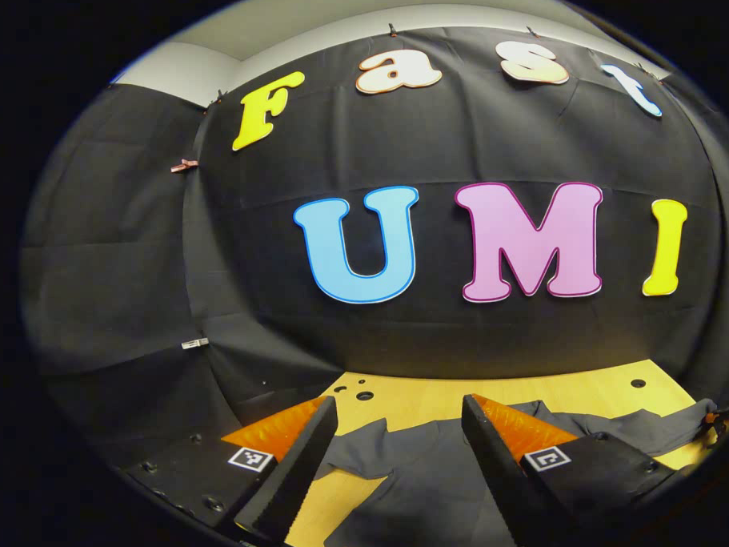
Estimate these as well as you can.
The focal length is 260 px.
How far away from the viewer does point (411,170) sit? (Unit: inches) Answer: 21.5in
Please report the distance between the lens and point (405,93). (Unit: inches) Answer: 19.7in
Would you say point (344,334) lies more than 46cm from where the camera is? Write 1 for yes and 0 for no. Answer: 1
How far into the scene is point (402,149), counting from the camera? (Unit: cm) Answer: 54.1cm
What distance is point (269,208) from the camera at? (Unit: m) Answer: 0.701m
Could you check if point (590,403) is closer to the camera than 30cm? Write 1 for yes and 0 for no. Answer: 0
